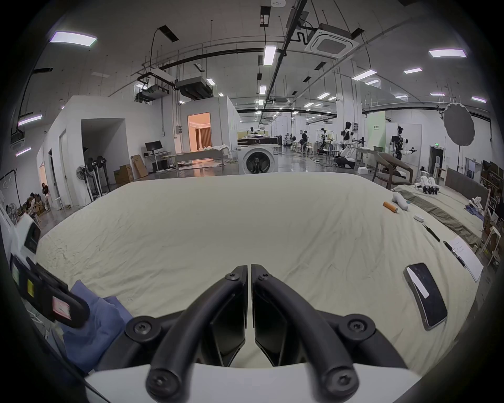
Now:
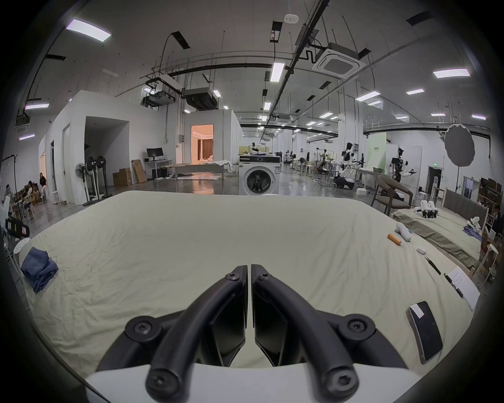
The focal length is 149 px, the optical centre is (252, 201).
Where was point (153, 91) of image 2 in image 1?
[145, 86]
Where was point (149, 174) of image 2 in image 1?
[149, 168]
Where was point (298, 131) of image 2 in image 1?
[297, 113]
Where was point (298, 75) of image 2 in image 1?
[291, 57]
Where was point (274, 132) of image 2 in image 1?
[272, 116]
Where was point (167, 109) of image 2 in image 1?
[162, 102]
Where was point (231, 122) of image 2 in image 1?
[228, 109]
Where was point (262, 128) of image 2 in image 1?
[260, 113]
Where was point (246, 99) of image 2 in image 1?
[240, 84]
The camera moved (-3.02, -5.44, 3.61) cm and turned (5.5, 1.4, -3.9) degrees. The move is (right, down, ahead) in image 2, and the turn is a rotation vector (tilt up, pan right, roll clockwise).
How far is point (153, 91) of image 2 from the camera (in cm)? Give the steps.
In image 1: (145, 86)
Lens distortion: too large to triangulate
Depth ~ 400.4 cm
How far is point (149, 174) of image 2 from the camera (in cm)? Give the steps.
In image 1: (149, 168)
Lens distortion: too large to triangulate
Depth ~ 517.7 cm
